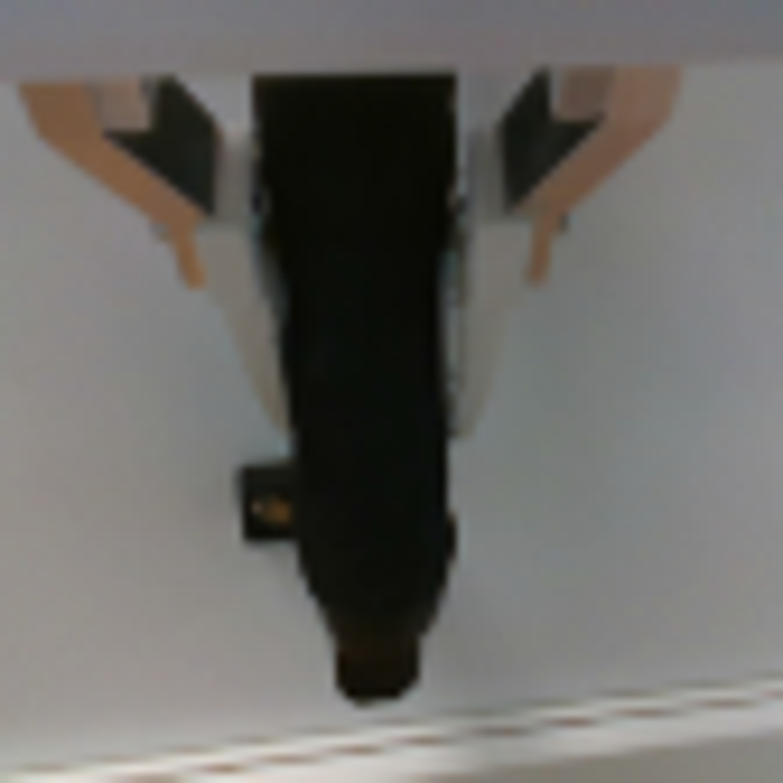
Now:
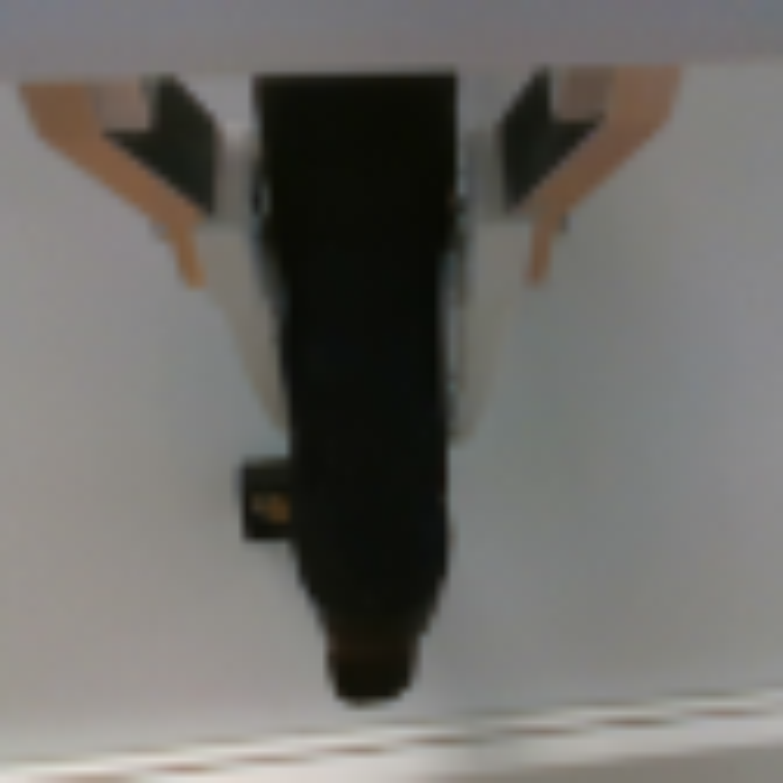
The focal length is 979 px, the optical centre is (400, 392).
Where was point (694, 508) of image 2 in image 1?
[604, 508]
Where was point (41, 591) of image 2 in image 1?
out of view
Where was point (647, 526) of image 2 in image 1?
[558, 528]
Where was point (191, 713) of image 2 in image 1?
[103, 729]
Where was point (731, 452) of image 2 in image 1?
[638, 452]
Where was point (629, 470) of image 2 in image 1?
[536, 473]
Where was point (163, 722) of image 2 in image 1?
[75, 740]
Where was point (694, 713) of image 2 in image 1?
[615, 714]
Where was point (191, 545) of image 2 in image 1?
[92, 560]
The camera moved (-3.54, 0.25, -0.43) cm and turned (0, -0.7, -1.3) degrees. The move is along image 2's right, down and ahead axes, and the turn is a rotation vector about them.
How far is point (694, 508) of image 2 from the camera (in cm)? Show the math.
In image 1: (604, 508)
Lens distortion: small
Without the rotation = (604, 508) rotated by (0, 0.7, 1.3) degrees = (614, 513)
Shift in x = 614 - 694 = -80 px
Pixels from centre = 614 - 400 = 214 px
Depth = (focal length * move right - pixels from centre * move ahead) / shift = (979 * (-3.54) - 214 * (-0.43)) / (-80) = (-3465.66 - (-92.02)) / (-80) = -3373.64 / (-80) = 42.2 cm
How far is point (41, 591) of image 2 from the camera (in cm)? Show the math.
In image 1: out of view, so can't triangulate
Estimated depth ≈ 41.6 cm
